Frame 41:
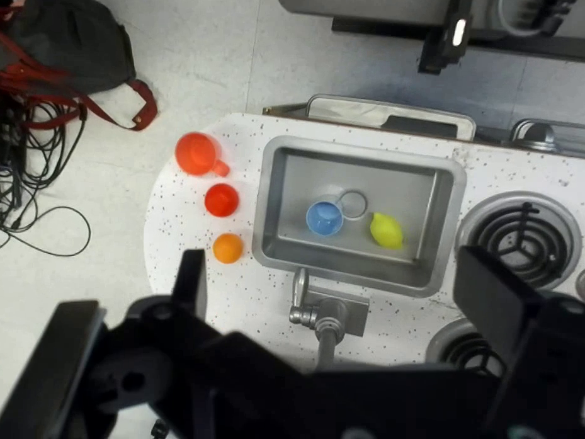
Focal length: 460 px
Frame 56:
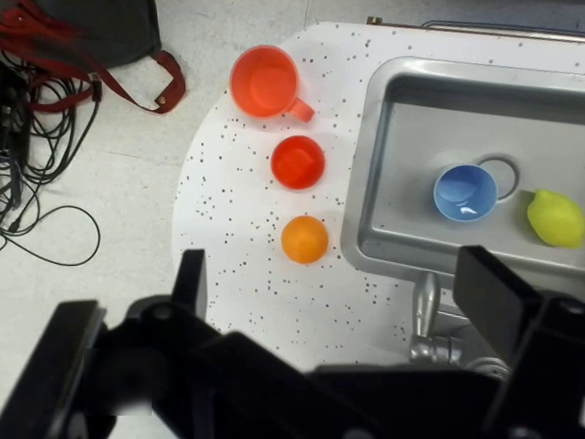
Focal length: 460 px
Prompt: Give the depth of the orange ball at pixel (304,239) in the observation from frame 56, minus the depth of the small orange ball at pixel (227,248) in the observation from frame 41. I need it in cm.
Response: -23.0 centimeters

